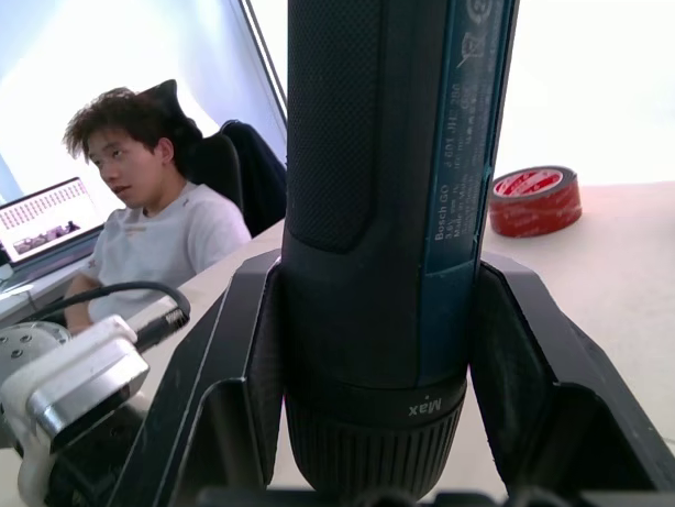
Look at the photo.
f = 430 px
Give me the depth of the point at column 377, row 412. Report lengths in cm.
7.8
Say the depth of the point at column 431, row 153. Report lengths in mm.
61
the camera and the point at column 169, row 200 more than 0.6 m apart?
yes
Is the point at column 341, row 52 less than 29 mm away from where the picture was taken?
no
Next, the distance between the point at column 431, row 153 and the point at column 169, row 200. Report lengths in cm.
102.7
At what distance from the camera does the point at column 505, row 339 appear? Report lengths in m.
0.067
